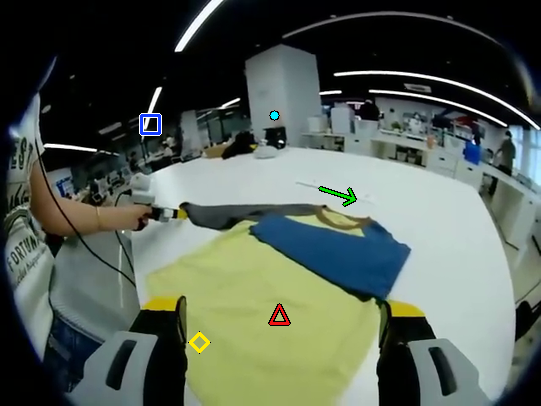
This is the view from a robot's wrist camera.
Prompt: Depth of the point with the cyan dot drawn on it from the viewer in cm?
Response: ~289.5 centimeters

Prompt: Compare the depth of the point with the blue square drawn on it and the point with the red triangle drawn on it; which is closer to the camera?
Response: the point with the red triangle drawn on it

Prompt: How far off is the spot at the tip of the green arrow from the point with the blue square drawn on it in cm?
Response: ~569.0 centimeters

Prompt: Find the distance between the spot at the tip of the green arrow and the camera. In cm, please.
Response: ~49.1 centimeters

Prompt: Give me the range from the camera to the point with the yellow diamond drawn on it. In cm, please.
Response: ~17.8 centimeters

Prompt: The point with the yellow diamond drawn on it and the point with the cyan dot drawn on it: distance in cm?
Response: ~339.4 centimeters

